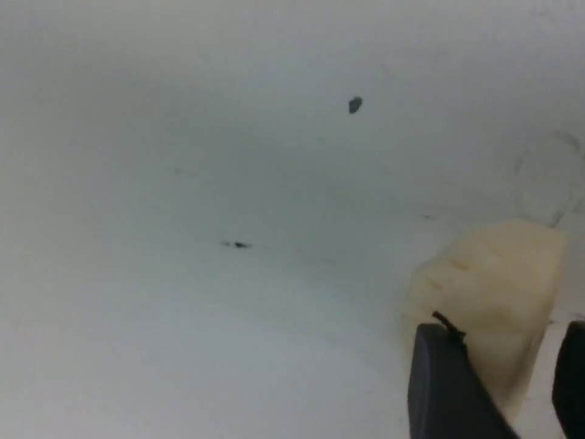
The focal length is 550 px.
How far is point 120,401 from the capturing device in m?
0.141

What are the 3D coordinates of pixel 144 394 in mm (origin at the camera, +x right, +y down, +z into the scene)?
(-38, 45, 141)

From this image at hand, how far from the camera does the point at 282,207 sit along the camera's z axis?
0.140 metres

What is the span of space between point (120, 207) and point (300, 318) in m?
0.054

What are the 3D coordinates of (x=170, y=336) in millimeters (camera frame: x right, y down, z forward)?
(-31, 30, 141)

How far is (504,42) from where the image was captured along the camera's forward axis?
13.9cm

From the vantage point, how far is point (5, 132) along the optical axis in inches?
5.67

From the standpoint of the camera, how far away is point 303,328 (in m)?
0.139

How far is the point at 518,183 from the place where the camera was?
13.8 centimetres

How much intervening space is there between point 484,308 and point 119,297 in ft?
0.293

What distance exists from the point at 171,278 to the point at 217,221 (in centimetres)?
1.9

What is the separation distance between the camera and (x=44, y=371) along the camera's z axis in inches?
5.59

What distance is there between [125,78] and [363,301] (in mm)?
84

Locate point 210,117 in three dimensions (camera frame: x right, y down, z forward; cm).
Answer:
(-2.1, -2.6, 14.2)

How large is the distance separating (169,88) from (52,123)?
32mm

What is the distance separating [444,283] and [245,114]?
0.065 meters

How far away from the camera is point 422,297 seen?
0.134 m

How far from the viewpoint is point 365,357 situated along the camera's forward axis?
0.138 metres
